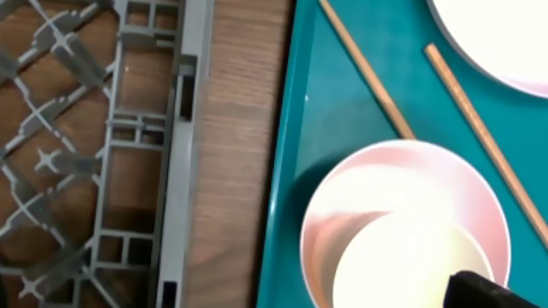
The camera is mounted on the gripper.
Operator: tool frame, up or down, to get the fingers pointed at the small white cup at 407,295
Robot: Down
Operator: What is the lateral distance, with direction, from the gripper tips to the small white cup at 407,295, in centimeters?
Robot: 8.4 cm to the right
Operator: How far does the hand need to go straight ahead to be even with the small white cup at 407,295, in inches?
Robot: Around 3.4 in
